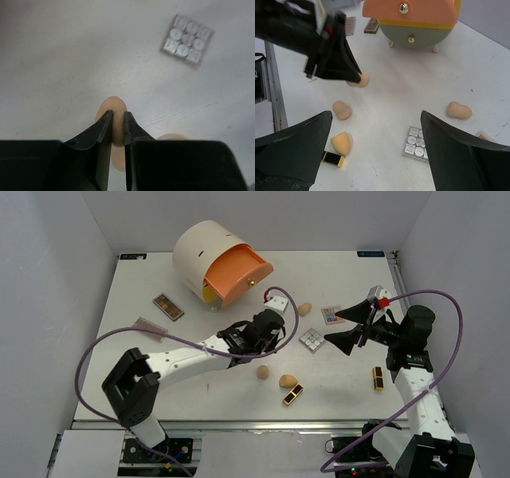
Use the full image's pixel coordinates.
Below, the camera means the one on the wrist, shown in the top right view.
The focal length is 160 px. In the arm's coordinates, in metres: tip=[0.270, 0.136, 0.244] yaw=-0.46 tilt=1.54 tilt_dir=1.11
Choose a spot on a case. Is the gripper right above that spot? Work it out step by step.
Case: pixel (332, 159)
Going straight down, the gripper lands at: (387, 170)
Error right in the image ≈ -0.117 m
Error up in the image ≈ 0.019 m
Image right, in the arm's axes = (cos(yaw), sin(yaw)) = (cos(-0.46), sin(-0.46)) = (0.896, -0.444)
Image up, in the arm's axes = (-sin(yaw), cos(yaw)) = (0.444, 0.896)
Move = error right * image right + error up * image up = -0.117 * (0.896, -0.444) + 0.019 * (0.444, 0.896) = (-0.096, 0.069) m
Target = tip + move = (0.270, 0.136) + (-0.096, 0.069) = (0.174, 0.205) m
Distance to move = sqrt((-0.096)^2 + 0.069^2) = 0.118 m
Lined up (within 0.02 m)? 0.118 >= 0.02, so no
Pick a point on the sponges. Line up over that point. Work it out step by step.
Sponges: pixel (341, 110)
Going straight down, the gripper lands at: (387, 170)
Error right in the image ≈ -0.110 m
Error up in the image ≈ 0.131 m
Image right, in the arm's axes = (cos(yaw), sin(yaw)) = (cos(-0.46), sin(-0.46)) = (0.896, -0.444)
Image up, in the arm's axes = (-sin(yaw), cos(yaw)) = (0.444, 0.896)
Move = error right * image right + error up * image up = -0.110 * (0.896, -0.444) + 0.131 * (0.444, 0.896) = (-0.040, 0.166) m
Target = tip + move = (0.270, 0.136) + (-0.040, 0.166) = (0.230, 0.302) m
Distance to move = sqrt((-0.040)^2 + 0.166^2) = 0.171 m
Lined up to begin with (within 0.02 m)? 0.171 >= 0.02, so no
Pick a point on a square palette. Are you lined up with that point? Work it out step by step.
Square palette: pixel (416, 145)
Going straight down, the gripper lands at: (387, 170)
Error right in the image ≈ 0.064 m
Error up in the image ≈ 0.049 m
Image right, in the arm's axes = (cos(yaw), sin(yaw)) = (cos(-0.46), sin(-0.46)) = (0.896, -0.444)
Image up, in the arm's axes = (-sin(yaw), cos(yaw)) = (0.444, 0.896)
Move = error right * image right + error up * image up = 0.064 * (0.896, -0.444) + 0.049 * (0.444, 0.896) = (0.079, 0.015) m
Target = tip + move = (0.270, 0.136) + (0.079, 0.015) = (0.349, 0.151) m
Distance to move = sqrt(0.079^2 + 0.015^2) = 0.080 m
Lined up (within 0.02 m)? 0.080 >= 0.02, so no
